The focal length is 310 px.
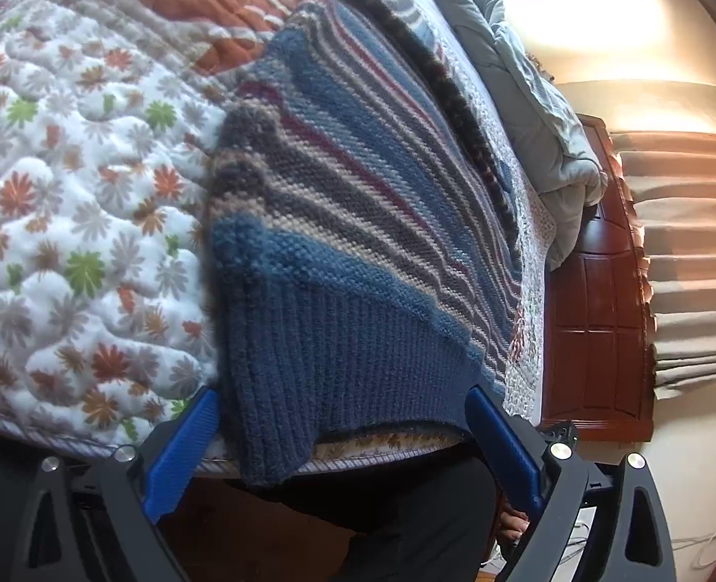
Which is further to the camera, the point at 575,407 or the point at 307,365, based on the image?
the point at 575,407

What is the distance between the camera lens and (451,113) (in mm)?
301

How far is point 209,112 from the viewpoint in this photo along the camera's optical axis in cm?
10.2

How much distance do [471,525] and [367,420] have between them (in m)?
0.274

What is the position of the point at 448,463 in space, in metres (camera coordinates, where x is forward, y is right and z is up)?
(0.342, 0.119, -0.221)

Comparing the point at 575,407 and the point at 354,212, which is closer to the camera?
the point at 354,212

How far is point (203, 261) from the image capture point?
100 millimetres

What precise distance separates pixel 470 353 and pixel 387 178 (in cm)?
20.2

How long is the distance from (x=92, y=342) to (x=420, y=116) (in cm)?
26.0

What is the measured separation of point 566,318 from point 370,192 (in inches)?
49.78

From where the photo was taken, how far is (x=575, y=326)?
1.042 m

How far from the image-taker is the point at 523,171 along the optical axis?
89.2 centimetres

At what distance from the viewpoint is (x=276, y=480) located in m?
0.097

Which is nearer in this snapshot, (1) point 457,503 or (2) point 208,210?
(2) point 208,210

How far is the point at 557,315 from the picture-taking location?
109.8cm

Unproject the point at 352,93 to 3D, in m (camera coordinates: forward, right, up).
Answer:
(0.159, -0.002, 0.119)

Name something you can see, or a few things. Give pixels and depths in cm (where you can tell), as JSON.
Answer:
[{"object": "striped knitted sweater", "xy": [344, 239], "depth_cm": 14.0}, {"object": "white quilt", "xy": [67, 209]}, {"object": "pale grey duvet", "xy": [535, 123], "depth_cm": 77.7}, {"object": "reddish wooden headboard", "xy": [595, 309], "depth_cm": 101.5}]

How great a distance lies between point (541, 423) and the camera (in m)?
0.994
